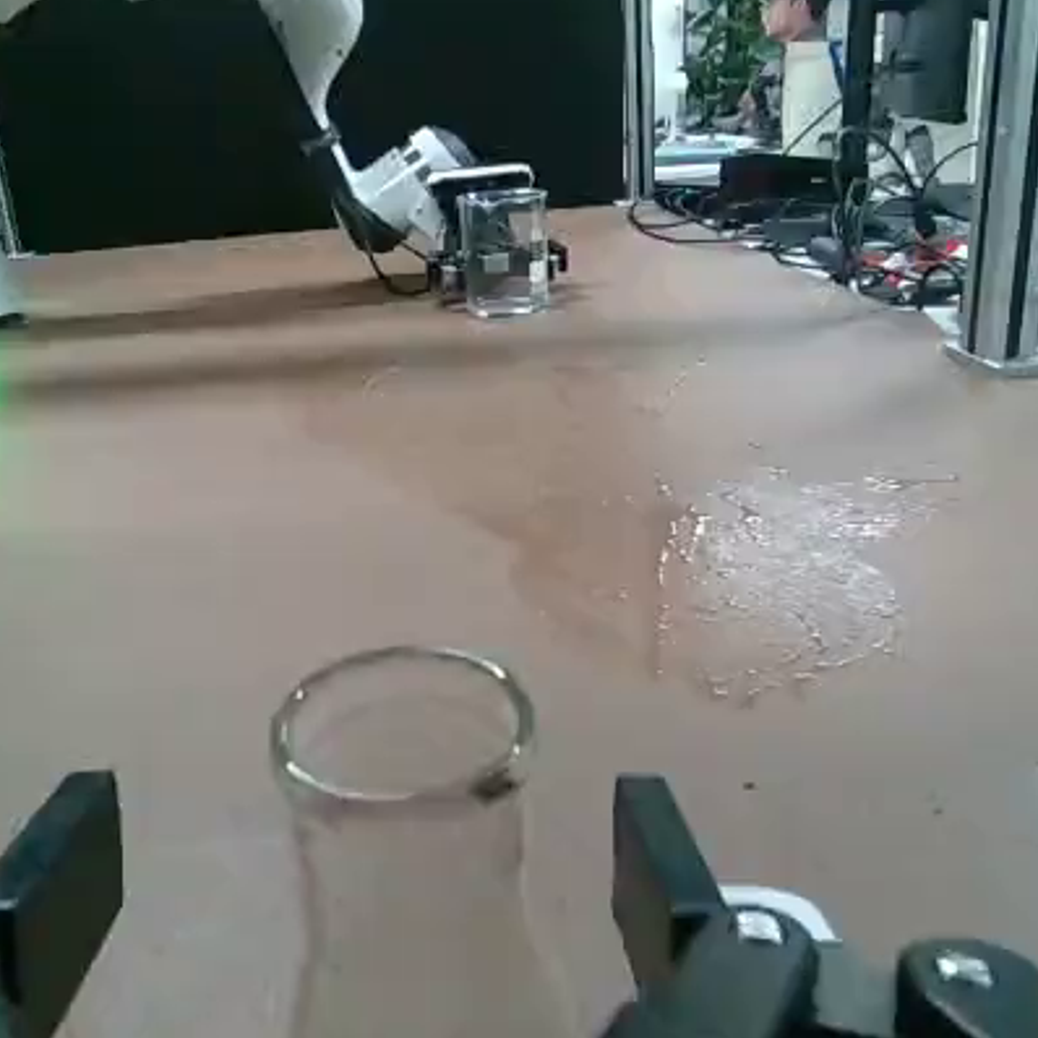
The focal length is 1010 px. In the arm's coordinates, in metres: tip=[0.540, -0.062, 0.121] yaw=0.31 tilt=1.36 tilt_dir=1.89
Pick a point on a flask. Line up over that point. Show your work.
Flask: pixel (400, 781)
Where the gripper would land: below the image
Gap right in the image ≈ -0.010 m
Gap up in the image ≈ 0.161 m
Image right, in the arm's axes = (cos(yaw), sin(yaw)) = (cos(0.31), sin(0.31)) = (0.952, 0.305)
Image up, in the arm's axes = (-sin(yaw), cos(yaw)) = (-0.305, 0.952)
Move = gap right × image right + gap up × image up = -0.010 × (0.952, 0.305) + 0.161 × (-0.305, 0.952) = (-0.059, 0.150) m
Goal = tip + move = (0.540, -0.062) + (-0.059, 0.150) = (0.481, 0.088) m
Length of the move = √((-0.059)² + 0.150²) = 0.161 m
Lined up before the move (within 0.02 m)? 0.161 ≥ 0.02, so no
